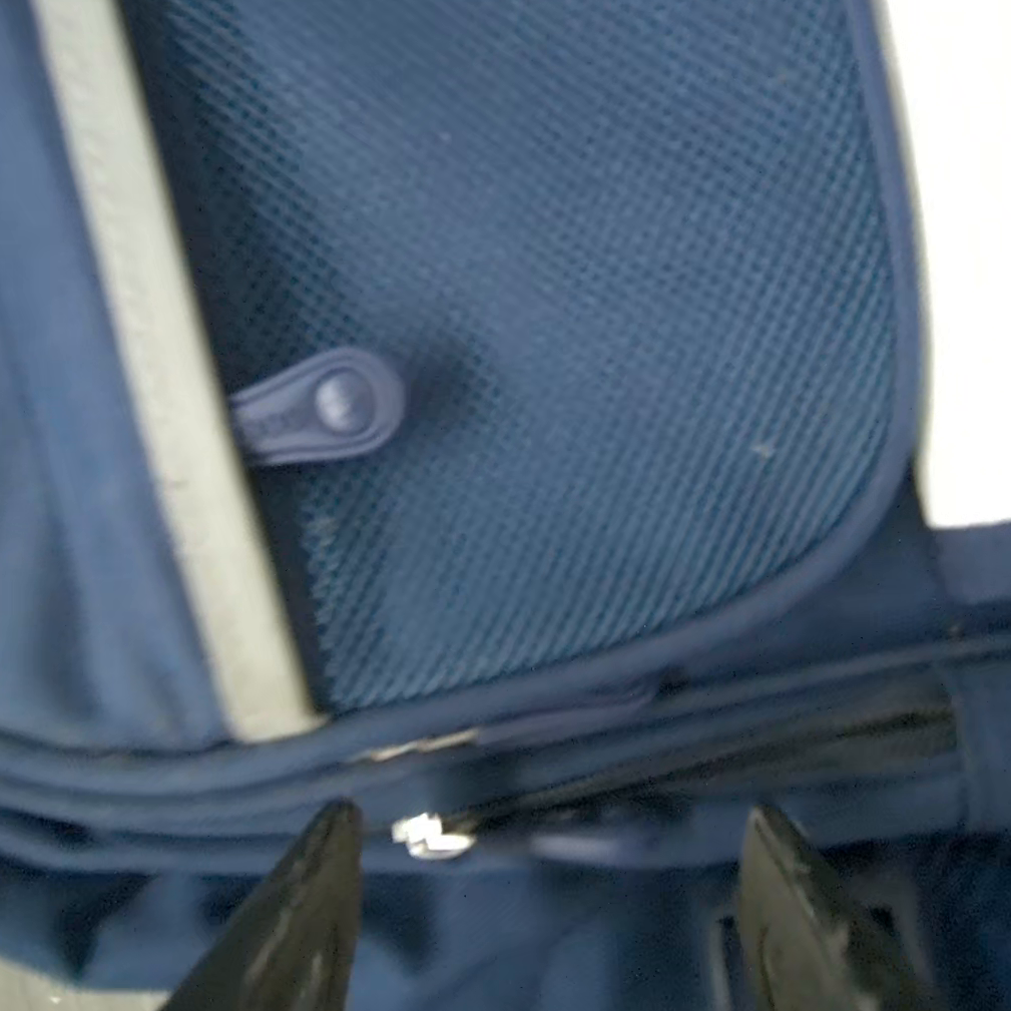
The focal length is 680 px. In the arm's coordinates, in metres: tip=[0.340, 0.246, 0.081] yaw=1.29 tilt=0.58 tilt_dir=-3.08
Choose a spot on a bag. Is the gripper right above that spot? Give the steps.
Bag: pixel (311, 320)
Where the gripper would land: (565, 798)
Error right in the picture ≈ -0.028 m
Error up in the picture ≈ 0.065 m
Picture right, in the arm's axes = (cos(yaw), sin(yaw)) = (cos(1.29), sin(1.29)) = (0.277, 0.961)
Picture up, in the arm's axes = (-sin(yaw), cos(yaw)) = (-0.961, 0.277)
Move = error right · picture right + error up · picture up = -0.028 · (0.277, 0.961) + 0.065 · (-0.961, 0.277) = (-0.070, -0.009) m
New position = tip + move = (0.340, 0.246) + (-0.070, -0.009) = (0.270, 0.237) m
Distance to move = √((-0.070)² + (-0.009)²) = 0.071 m
Lined up (within 0.02 m)? 0.071 ≥ 0.02, so no
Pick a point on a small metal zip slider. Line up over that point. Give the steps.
Small metal zip slider: pixel (418, 833)
Where the gripper would land: (565, 798)
Error right in the picture ≈ -0.021 m
Error up in the picture ≈ -0.005 m
Picture right, in the arm's axes = (cos(yaw), sin(yaw)) = (cos(1.29), sin(1.29)) = (0.277, 0.961)
Picture up, in the arm's axes = (-sin(yaw), cos(yaw)) = (-0.961, 0.277)
Move = error right · picture right + error up · picture up = -0.021 · (0.277, 0.961) + (-0.005) · (-0.961, 0.277) = (-0.001, -0.022) m
New position = tip + move = (0.340, 0.246) + (-0.001, -0.022) = (0.339, 0.224) m
Distance to move = √((-0.001)² + (-0.022)²) = 0.022 m
Already lined up (within 0.02 m)? 0.022 ≥ 0.02, so no
